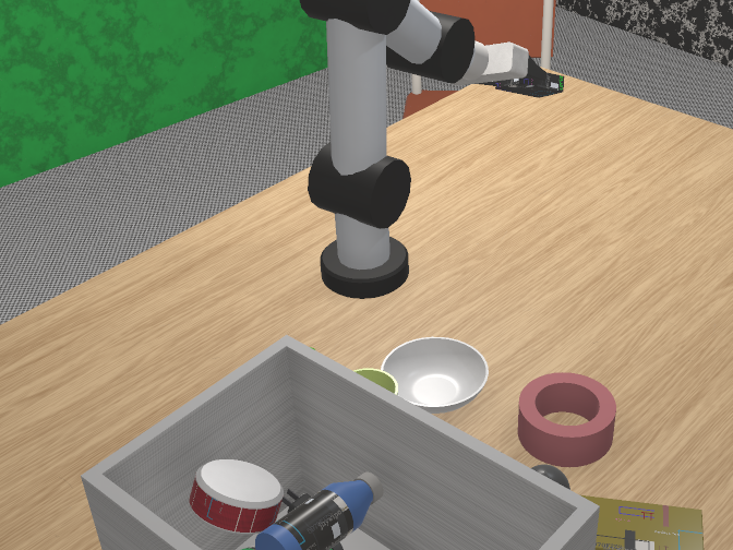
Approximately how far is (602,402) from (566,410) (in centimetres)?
6.8

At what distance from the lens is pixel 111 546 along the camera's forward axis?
992 millimetres

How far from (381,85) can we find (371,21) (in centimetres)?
11.1

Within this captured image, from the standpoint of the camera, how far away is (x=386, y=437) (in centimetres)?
104.7

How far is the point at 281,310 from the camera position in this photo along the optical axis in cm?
151.7

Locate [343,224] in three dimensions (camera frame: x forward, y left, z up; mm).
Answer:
(1497, 33, 72)

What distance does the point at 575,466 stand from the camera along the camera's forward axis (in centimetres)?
123.5

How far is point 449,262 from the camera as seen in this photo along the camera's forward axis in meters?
1.59

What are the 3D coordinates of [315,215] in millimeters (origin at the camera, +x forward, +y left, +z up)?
(1724, 82, 97)

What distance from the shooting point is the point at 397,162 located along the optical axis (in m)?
1.45

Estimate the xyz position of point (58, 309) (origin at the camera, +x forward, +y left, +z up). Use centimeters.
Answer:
(154.7, 44.7, -5.0)

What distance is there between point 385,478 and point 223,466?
0.17 meters

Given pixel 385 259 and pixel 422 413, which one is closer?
pixel 422 413

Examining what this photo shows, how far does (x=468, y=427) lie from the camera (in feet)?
4.26

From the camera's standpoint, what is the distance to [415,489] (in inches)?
41.59

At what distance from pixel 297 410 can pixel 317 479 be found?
0.09m

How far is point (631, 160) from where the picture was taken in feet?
5.97

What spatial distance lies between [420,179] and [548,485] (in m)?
0.95

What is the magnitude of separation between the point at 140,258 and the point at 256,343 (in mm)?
300
